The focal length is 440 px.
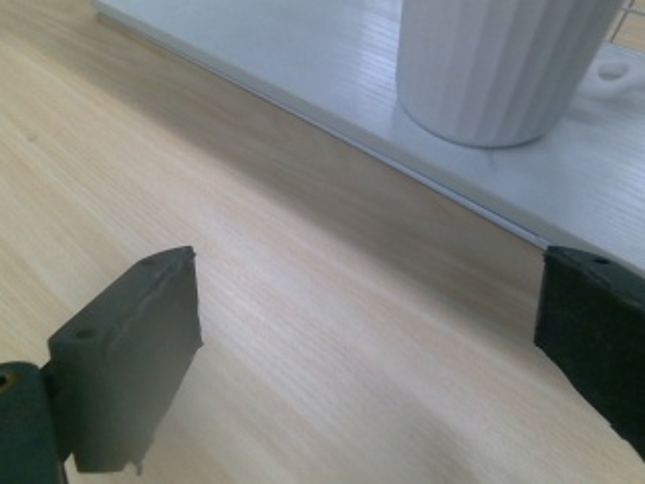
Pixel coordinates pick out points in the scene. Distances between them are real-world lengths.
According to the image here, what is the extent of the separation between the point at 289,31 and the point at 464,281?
0.188 meters

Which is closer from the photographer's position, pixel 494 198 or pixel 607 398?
pixel 607 398

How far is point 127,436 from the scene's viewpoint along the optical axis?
7.0cm

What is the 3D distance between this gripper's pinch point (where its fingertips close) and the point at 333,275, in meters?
0.070

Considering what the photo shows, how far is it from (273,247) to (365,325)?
2.11 inches

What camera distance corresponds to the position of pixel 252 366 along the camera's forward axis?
16.0 cm

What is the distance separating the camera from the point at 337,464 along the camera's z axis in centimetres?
14.0

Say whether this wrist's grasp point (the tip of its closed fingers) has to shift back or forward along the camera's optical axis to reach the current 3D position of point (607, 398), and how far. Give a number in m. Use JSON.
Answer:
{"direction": "back", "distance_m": 0.033}

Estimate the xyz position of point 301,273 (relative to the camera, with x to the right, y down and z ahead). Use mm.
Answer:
(-9, 13, 183)

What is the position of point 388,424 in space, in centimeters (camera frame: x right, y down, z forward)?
(2.2, 6.2, 14.7)

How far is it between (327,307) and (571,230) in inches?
3.96

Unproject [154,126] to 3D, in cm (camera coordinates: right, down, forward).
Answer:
(-9.3, -6.4, 24.2)

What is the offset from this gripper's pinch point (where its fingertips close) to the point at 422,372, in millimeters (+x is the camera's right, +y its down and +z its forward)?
(25, 38, 44)

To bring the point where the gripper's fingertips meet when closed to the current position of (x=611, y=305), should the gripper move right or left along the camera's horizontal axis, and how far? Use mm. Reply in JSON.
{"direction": "right", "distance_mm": 41}

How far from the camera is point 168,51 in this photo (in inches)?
11.29

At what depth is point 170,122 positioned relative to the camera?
0.243 meters

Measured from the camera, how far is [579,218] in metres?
0.174

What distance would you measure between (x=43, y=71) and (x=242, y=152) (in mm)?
157

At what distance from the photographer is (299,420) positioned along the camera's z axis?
148mm

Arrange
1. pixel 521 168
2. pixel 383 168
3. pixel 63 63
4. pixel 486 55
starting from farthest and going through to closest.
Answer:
pixel 63 63
pixel 383 168
pixel 521 168
pixel 486 55

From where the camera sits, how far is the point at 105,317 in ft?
0.231

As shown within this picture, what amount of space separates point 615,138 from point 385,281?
0.431 ft

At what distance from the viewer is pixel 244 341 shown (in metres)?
0.166

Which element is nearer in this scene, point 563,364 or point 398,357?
point 563,364

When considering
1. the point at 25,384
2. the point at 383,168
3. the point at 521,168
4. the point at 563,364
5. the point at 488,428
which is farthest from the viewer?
the point at 383,168

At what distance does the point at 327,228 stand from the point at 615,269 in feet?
0.410

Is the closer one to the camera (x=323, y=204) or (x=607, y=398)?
(x=607, y=398)
